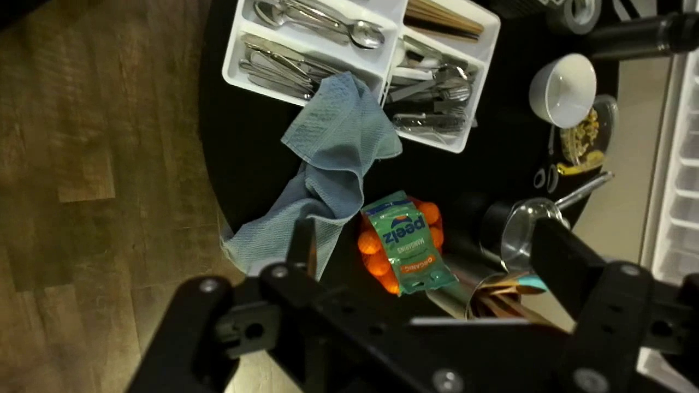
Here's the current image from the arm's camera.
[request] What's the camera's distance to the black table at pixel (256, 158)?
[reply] I'd say 673 millimetres.
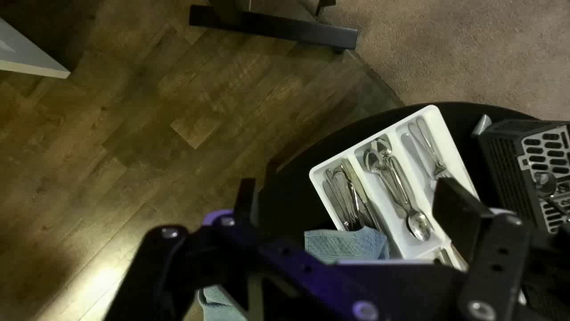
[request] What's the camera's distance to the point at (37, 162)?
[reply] I'd say 1376 millimetres.
